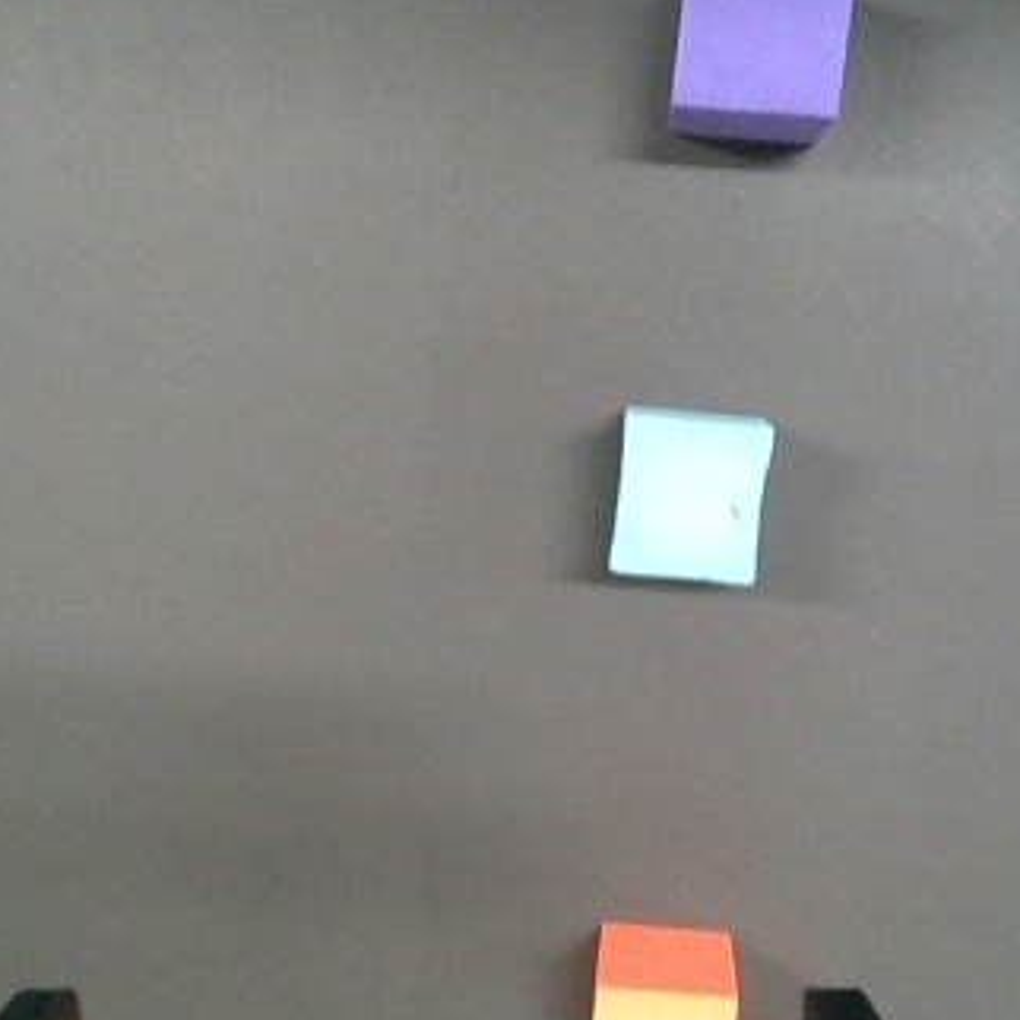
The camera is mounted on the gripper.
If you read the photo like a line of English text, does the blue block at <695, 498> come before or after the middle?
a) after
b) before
a
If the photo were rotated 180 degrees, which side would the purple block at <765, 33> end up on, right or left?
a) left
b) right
a
